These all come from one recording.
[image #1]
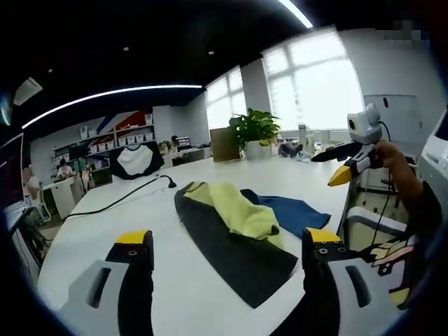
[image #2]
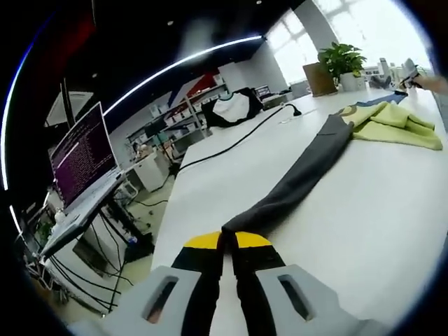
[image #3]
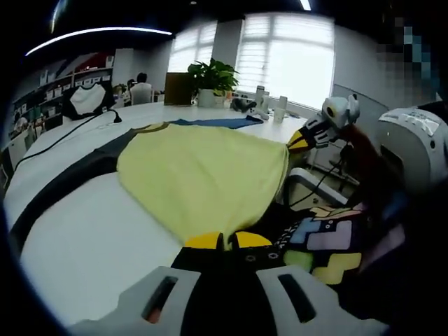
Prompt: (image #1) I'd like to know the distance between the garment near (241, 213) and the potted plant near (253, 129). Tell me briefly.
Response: Looks like 31.8 inches.

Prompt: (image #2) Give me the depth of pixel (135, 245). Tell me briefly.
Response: 50.1 inches, roughly.

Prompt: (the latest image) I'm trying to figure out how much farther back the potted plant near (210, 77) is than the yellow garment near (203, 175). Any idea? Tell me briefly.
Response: Estimated 25.4 inches.

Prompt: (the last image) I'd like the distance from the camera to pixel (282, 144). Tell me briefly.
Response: I'd estimate 13.3 inches.

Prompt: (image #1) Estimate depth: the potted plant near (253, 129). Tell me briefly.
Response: Close to 38.7 inches.

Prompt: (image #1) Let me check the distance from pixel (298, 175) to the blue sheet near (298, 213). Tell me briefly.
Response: Just about 11.8 inches.

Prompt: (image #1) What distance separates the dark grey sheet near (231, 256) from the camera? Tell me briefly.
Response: 7.5 inches or so.

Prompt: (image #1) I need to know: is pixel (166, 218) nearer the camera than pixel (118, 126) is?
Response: Yep

